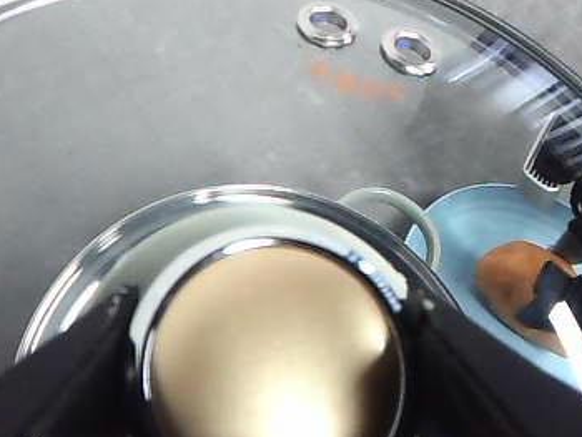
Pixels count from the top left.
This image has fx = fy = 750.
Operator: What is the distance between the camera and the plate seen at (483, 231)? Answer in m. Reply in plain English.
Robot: It's about 0.495 m away.
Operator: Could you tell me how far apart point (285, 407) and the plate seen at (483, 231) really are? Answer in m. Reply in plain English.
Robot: approx 0.411 m
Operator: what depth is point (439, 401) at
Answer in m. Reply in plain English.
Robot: 0.107 m.
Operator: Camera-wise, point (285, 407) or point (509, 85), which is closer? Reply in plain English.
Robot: Point (285, 407), it seems.
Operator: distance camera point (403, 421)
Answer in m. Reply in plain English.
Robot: About 0.109 m from the camera.
